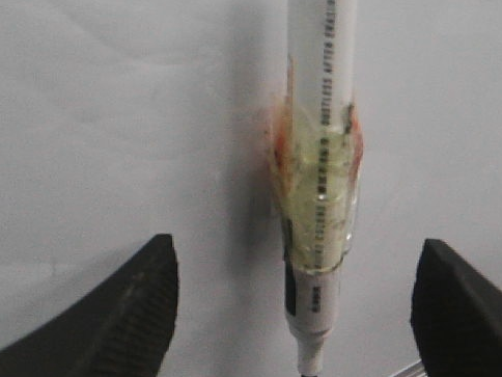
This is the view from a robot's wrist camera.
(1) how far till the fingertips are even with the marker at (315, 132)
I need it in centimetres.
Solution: Approximately 1.0 cm
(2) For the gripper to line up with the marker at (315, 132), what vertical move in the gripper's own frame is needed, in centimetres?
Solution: Up 3.0 cm
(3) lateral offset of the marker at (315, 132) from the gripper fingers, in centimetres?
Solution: Right 0.4 cm
